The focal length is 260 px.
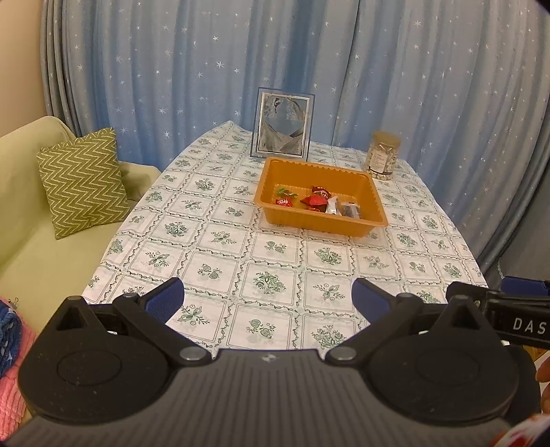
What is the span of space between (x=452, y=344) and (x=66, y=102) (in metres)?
1.562

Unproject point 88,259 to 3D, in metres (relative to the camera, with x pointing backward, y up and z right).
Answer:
(-0.792, -0.159, -0.686)

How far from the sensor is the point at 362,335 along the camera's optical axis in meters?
0.067

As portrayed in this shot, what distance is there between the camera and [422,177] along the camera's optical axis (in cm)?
107.7

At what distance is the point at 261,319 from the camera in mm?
358

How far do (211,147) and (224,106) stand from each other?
0.273 metres

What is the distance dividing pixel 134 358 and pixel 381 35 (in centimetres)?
110.5

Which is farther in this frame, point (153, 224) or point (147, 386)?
point (153, 224)

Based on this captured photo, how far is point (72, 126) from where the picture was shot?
1.020 metres

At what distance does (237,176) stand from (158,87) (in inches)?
25.11

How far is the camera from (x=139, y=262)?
413mm

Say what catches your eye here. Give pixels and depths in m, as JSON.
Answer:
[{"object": "gold lid", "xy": [386, 139], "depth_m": 0.711}, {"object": "orange tray", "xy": [372, 196], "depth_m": 0.560}, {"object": "zigzag cushion", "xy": [83, 181], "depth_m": 0.830}]

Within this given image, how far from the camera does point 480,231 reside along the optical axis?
1132 mm

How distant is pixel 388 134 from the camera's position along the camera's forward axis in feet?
2.401

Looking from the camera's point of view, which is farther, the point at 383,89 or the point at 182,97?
the point at 182,97

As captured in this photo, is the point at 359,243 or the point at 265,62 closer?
the point at 359,243

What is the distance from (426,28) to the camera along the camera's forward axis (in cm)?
63.5

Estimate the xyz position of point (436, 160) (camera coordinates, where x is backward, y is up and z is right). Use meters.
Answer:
(-1.004, 0.270, 0.796)
